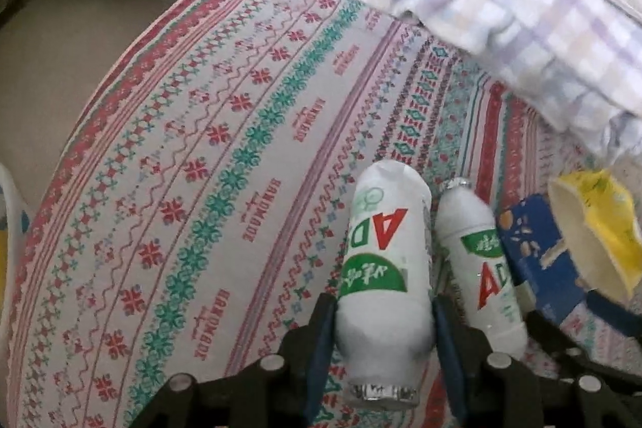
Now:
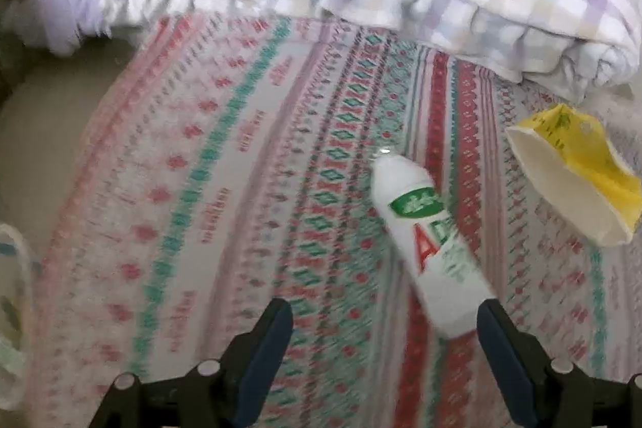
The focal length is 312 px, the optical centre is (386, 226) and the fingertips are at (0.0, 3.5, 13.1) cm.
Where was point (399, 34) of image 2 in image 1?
[470, 57]
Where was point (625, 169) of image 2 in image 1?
[640, 239]
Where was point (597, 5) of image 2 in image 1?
out of view
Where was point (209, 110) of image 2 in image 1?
[262, 82]
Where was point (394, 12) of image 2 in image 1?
[479, 38]
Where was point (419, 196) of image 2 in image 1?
[490, 237]
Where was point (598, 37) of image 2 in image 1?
out of view
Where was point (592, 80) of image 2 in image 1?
[627, 150]
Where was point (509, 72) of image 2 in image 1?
[557, 120]
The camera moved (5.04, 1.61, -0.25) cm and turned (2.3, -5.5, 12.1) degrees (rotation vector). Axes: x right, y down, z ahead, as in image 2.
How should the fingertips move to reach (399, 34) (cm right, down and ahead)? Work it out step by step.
Match in image 1: (470, 57)
Lens distortion: large, but it mostly cancels out here
With the camera's turn undone = (470, 57) rotated by (-2.3, 5.5, -12.1) degrees = (464, 52)
Disparity in x = 464 − 399 = 65 px
Pixels from centre = 464 − 386 = 78 px
Depth = (focal length × move right − pixels from centre × move ahead) ÷ disparity = (312 × 5.04 − 78 × (-0.25)) ÷ 65 = (1572.48 − (-19.5)) ÷ 65 = 1591.98 ÷ 65 = 24.5 cm
Right of the camera ≈ 1.2 cm
Down from the camera ≈ -17.5 cm
From the fingertips = (right, down, depth) − fingertips = (1.2, -17.5, 24.5) − (0.0, 3.5, 13.1) = (1.2, -21.0, 11.4) cm
Between the fingers? no
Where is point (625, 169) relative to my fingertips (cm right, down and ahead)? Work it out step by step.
Match in image 1: (640, 239)
Lens distortion: too large to triangulate
Estimated depth ≈ 18.2 cm
Right of the camera ≈ 18.2 cm
Down from the camera ≈ -4.3 cm
From the fingertips = (right, down, depth) − fingertips = (18.2, -4.3, 18.2) − (0.0, 3.5, 13.1) = (18.2, -7.8, 5.1) cm
Between the fingers? no
